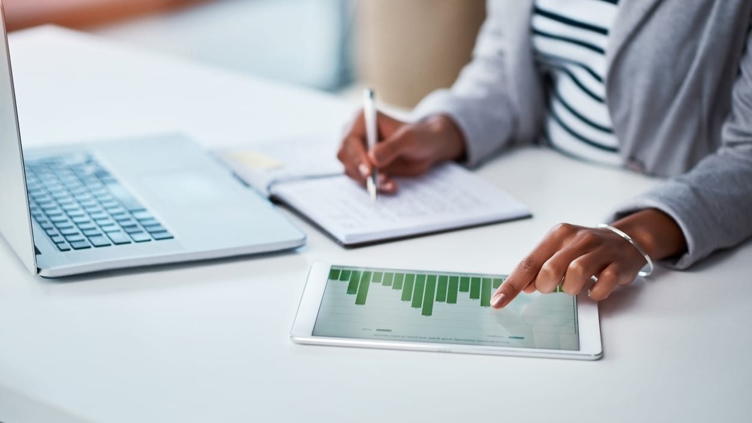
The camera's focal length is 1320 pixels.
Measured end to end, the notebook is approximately 29.7 cm.
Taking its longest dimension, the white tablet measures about 23.3 cm.
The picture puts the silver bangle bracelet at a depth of 108.7 cm.
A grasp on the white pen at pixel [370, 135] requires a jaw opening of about 1.0 cm.
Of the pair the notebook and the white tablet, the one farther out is the notebook.
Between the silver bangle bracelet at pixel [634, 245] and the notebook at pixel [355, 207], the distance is 26.0 cm.
